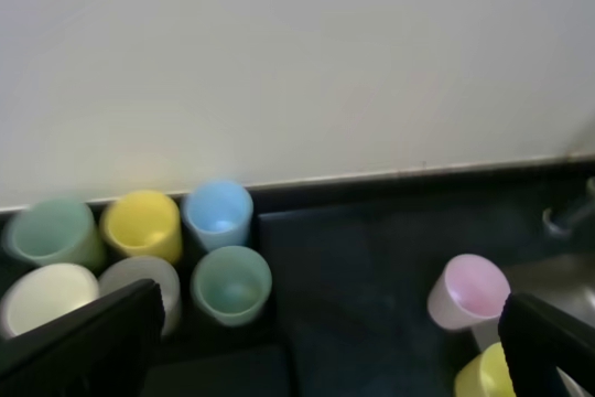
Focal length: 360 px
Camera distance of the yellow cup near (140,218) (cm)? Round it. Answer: Approx. 43 cm.
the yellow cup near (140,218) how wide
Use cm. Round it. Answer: Approx. 8 cm.
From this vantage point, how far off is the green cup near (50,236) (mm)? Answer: Approx. 402 mm.
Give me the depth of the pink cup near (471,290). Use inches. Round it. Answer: Approx. 17 in.
